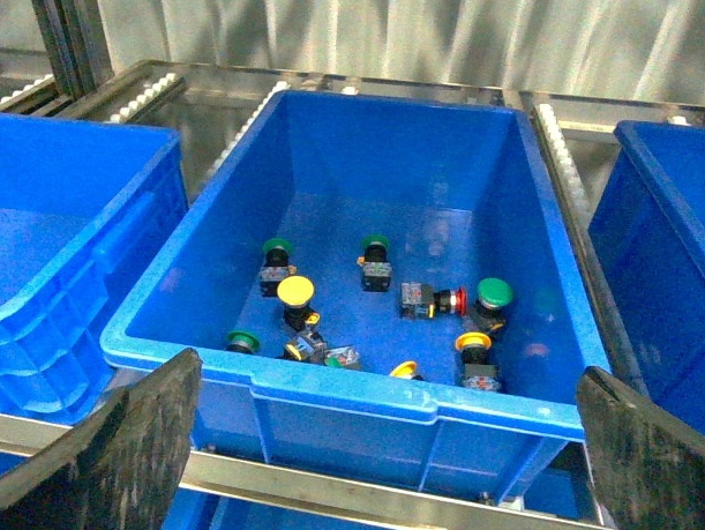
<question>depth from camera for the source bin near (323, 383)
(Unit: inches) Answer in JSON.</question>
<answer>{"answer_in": 11.8}</answer>
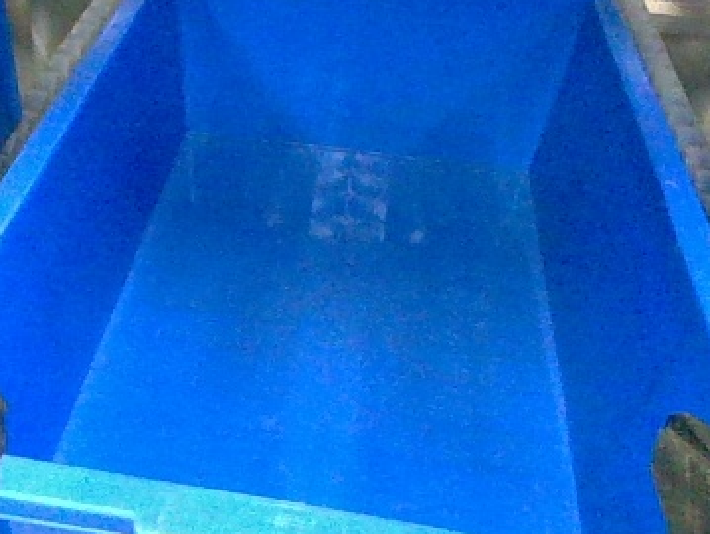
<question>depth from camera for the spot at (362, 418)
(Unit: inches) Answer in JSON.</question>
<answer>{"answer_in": 20.0}</answer>
